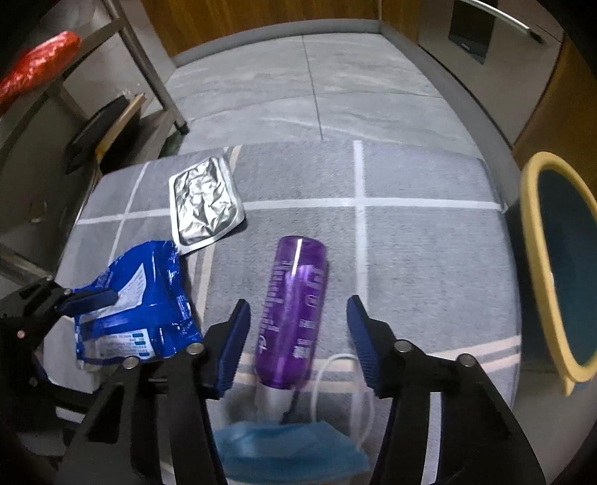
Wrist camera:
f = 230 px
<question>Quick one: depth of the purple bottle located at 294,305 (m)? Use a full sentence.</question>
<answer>Looking through the camera, the purple bottle located at 294,305 is about 0.125 metres away.</answer>
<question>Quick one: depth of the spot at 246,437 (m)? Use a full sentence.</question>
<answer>Looking through the camera, the spot at 246,437 is about 0.090 metres away.</answer>
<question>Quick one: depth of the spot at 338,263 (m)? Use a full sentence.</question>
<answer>Looking through the camera, the spot at 338,263 is about 0.158 metres away.</answer>
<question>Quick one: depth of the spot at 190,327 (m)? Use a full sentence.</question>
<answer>Looking through the camera, the spot at 190,327 is about 0.143 metres away.</answer>
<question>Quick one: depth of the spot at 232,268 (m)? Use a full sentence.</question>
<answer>Looking through the camera, the spot at 232,268 is about 0.169 metres away.</answer>
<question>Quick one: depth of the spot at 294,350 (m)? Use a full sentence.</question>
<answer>Looking through the camera, the spot at 294,350 is about 0.116 metres away.</answer>
